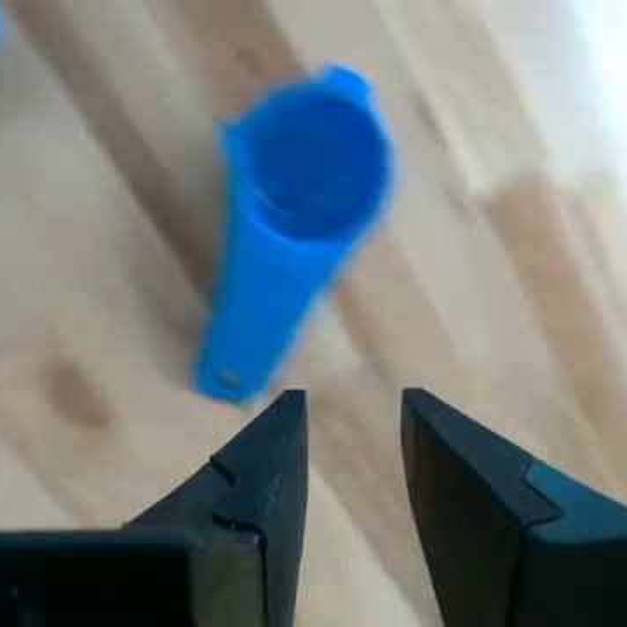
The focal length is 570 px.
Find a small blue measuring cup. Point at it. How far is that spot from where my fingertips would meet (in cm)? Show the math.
Where the fingertips would meet: at (360, 412), depth ≈ 10.9 cm
Small blue measuring cup: at (291, 218), depth ≈ 22.6 cm
Forward = object depth − fingertip depth = 22.6 − 10.9 = 11.7 cm
Right of the fingertips ≈ -1.6 cm
Down from the fingertips ≈ -5.7 cm
Total distance = √(forward² + right² + down²) = √(11.7² + (-1.6)² + (-5.7)²) = 13.1 cm
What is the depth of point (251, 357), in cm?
23.1
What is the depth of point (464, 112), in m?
0.259
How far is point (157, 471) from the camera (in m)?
0.242
